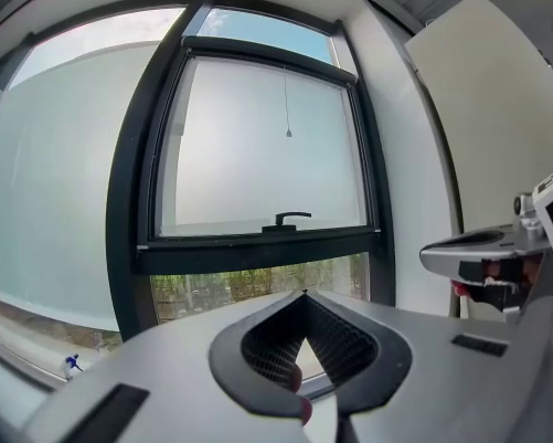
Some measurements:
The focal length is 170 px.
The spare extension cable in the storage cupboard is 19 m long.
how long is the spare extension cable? The spare extension cable is 19 m long.
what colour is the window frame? Dark grey or black
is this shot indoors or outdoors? Indoors, by a window
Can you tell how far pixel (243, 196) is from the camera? About 56.0 cm.
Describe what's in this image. A wide-angle view over a gripper with black ribbed fingers, facing a dark-framed window with pale blinds pulled most of the way down and some greenery showing below.
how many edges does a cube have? 12 edges
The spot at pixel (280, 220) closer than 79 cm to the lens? Yes.
